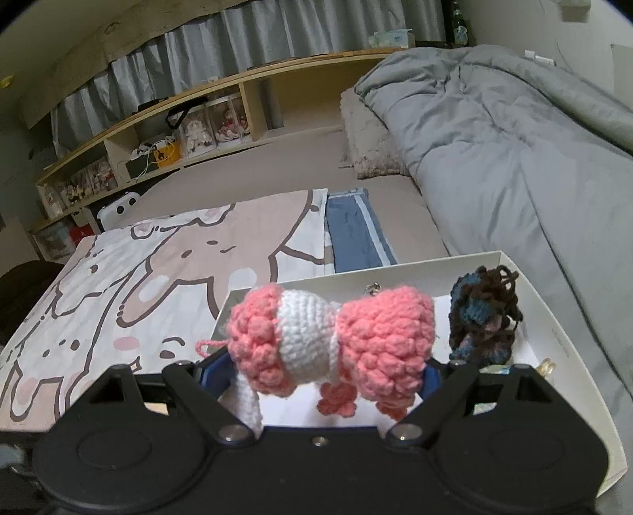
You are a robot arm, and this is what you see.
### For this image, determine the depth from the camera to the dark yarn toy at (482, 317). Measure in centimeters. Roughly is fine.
21 cm.

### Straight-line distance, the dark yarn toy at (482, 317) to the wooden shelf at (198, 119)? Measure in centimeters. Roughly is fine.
127 cm.

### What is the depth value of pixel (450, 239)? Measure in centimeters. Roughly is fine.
40 cm.

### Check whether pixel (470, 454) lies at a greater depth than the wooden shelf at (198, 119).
No.

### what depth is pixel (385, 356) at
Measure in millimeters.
101 mm.

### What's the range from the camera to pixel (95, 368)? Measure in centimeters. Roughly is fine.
30 cm.

